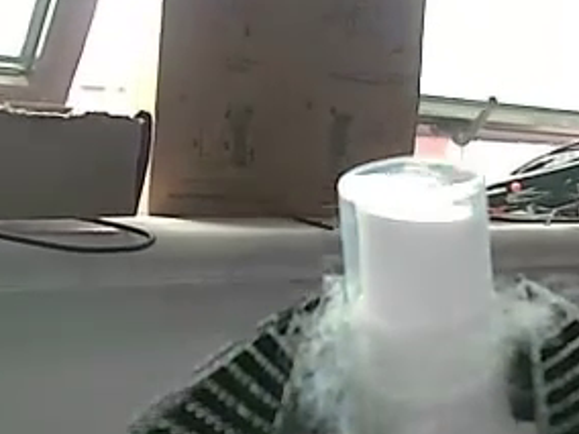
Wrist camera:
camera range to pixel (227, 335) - 53.9 centimeters
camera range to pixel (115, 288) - 50.5 centimeters
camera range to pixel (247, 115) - 60.3 centimeters
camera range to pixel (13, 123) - 46.7 centimeters
